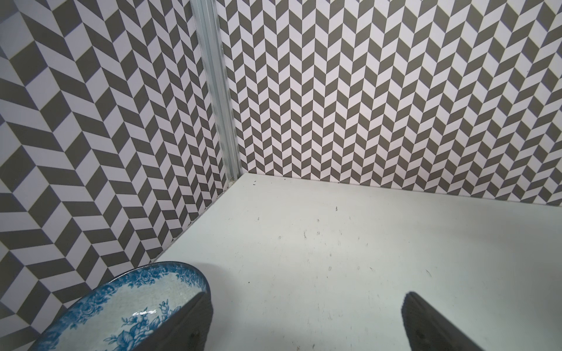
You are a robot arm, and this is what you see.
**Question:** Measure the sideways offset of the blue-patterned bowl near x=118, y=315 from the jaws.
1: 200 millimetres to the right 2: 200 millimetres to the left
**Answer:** 2

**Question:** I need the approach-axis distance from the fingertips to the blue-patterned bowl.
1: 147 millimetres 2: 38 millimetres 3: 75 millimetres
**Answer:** 3

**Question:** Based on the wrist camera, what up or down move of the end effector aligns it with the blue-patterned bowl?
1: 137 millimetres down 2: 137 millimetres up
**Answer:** 1

